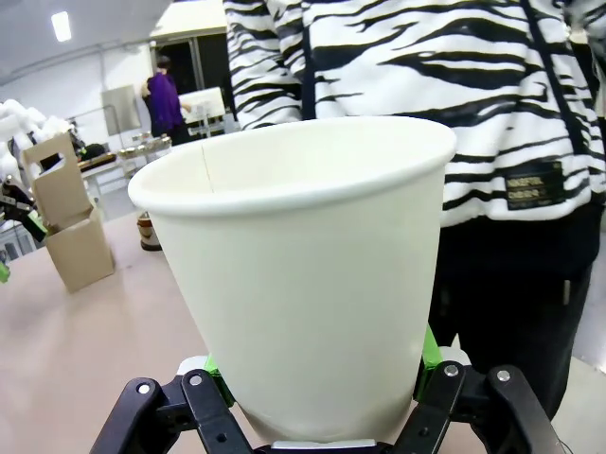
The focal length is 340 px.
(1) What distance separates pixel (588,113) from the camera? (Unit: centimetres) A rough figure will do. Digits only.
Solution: 20
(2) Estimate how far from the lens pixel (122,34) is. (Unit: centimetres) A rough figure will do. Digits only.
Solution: 431
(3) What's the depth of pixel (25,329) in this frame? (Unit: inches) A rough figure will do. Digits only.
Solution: 14
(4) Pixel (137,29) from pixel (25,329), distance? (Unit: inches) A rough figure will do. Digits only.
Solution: 222
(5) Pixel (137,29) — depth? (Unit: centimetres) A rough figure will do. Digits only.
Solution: 430
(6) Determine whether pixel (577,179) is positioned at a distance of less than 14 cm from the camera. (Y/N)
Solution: N
